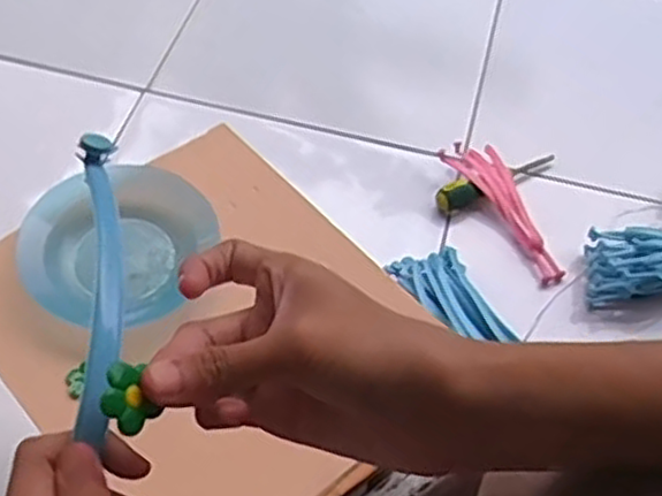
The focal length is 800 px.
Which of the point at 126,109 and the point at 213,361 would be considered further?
the point at 126,109

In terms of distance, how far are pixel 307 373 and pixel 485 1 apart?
1068mm

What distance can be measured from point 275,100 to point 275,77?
58mm

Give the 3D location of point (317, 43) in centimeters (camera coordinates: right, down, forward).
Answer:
(-2.6, -36.9, 145.7)

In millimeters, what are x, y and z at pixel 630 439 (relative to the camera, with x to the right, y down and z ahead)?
(105, 67, 282)

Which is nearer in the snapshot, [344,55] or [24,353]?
[24,353]

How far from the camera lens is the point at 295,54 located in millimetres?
1498

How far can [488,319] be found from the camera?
30.57 inches

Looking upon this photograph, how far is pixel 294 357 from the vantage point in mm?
257

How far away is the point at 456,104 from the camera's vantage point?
1470 mm

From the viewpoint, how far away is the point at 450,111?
4.881ft

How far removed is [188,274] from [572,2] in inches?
39.37

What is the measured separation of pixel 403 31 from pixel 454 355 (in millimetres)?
1162

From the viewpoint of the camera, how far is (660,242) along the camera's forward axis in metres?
0.807

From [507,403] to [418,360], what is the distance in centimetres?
3.3

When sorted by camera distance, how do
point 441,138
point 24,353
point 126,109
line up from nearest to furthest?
point 24,353 < point 126,109 < point 441,138

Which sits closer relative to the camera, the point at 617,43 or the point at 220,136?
the point at 220,136

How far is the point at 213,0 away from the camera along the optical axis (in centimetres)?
143.5

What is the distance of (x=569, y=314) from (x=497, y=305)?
0.074 metres

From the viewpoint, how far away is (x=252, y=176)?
1.918 ft

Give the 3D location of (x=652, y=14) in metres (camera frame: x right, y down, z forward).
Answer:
(0.434, -0.316, 1.113)

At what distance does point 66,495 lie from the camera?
252 millimetres

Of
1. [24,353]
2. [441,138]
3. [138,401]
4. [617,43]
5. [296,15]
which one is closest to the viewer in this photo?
[138,401]
